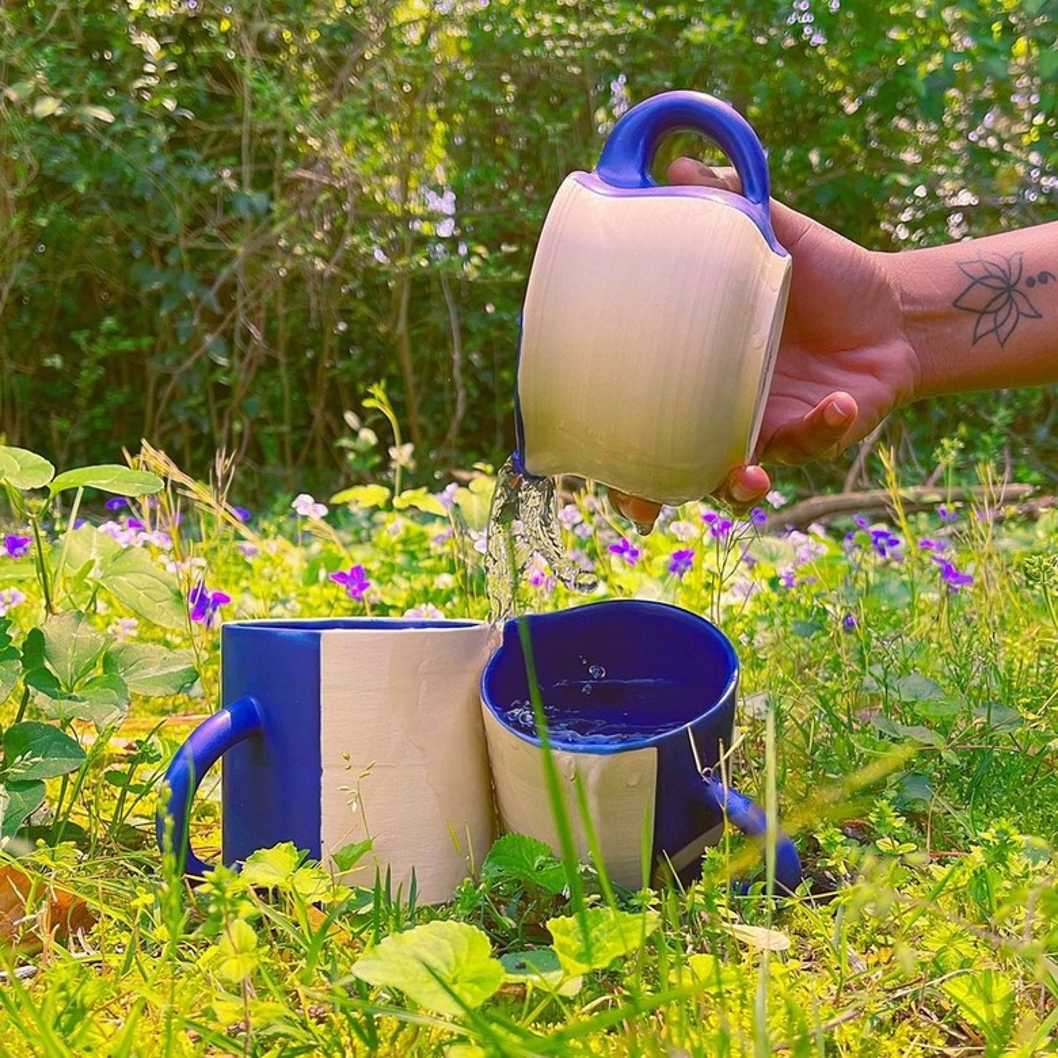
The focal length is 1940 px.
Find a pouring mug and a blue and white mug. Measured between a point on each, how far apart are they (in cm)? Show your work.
Pouring mug: pixel (654, 315), depth ≈ 62.6 cm
Blue and white mug: pixel (347, 749), depth ≈ 62.2 cm
Difference in the image plane ≈ 17.1 cm
Depth difference = 62.6 − 62.2 = 0.4 cm
Distance = √(difference in the image plane² + depth difference²) = √(17.1² + 0.4²) = 17.1 cm
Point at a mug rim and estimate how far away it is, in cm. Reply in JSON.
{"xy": [351, 623], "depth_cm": 71.4}
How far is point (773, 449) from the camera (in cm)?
79.9
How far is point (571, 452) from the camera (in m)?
0.659
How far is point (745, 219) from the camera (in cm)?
64.3
